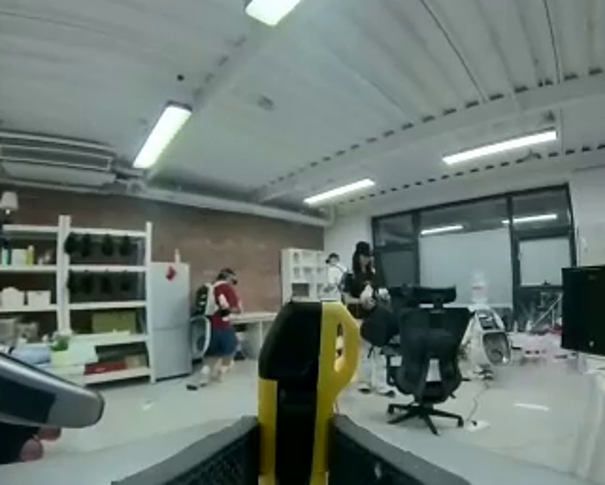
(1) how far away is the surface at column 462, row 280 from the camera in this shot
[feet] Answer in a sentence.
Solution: The distance between the lens and the surface at column 462, row 280 is 13.9 feet.
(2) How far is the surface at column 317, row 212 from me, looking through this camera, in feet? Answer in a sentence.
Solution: The camera is separated from the surface at column 317, row 212 by 18.9 feet.
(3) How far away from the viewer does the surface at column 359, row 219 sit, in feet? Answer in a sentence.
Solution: Along the camera's viewing axis, the surface at column 359, row 219 is 18.3 feet out.
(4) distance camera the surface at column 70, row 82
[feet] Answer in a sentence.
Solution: Relative to the camera, the surface at column 70, row 82 sits at a depth of 6.1 feet.
